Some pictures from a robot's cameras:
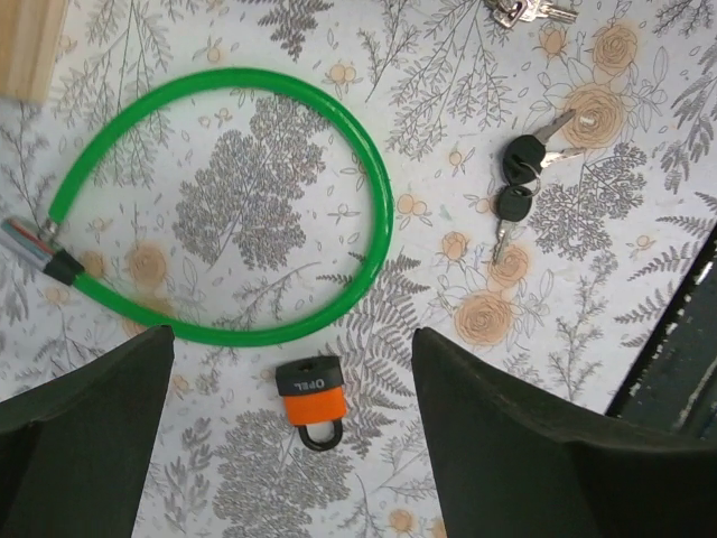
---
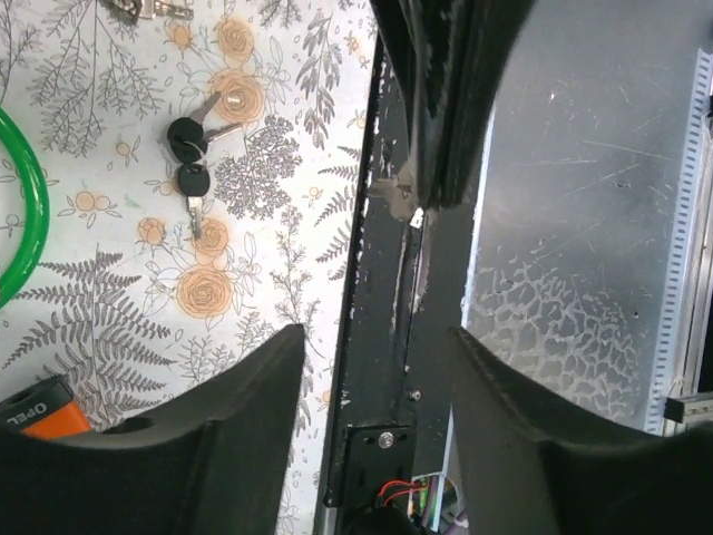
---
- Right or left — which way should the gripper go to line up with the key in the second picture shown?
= left
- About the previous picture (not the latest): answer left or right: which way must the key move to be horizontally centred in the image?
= left
